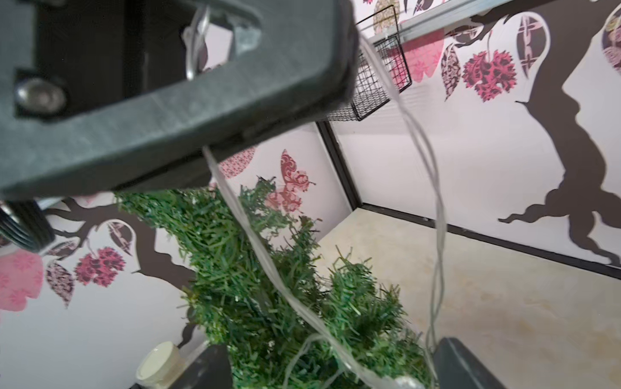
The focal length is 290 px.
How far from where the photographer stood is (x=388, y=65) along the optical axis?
1.947 ft

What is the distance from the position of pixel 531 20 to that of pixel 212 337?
20.94 inches

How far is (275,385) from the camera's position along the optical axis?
0.682 feet

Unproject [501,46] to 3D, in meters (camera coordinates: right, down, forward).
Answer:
(0.300, -0.216, 0.430)

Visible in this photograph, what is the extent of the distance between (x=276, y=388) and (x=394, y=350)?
88 mm

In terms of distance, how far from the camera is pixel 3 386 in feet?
2.03

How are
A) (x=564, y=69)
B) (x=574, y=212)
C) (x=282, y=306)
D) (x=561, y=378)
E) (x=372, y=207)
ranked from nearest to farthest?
(x=282, y=306) < (x=561, y=378) < (x=564, y=69) < (x=574, y=212) < (x=372, y=207)

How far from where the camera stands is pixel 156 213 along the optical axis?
0.21 metres

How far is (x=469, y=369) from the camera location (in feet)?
0.24

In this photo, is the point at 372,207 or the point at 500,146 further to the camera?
the point at 372,207

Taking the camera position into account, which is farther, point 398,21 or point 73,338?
point 73,338

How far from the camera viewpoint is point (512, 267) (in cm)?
50.6

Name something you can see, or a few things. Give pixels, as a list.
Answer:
- string lights (266,264)

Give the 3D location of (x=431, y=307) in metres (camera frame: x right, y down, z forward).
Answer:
(0.217, 0.187, 0.500)

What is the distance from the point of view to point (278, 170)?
0.85m

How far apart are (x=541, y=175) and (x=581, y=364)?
27.7 cm

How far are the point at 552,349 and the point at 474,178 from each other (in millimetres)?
313

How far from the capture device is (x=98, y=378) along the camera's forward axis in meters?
0.70
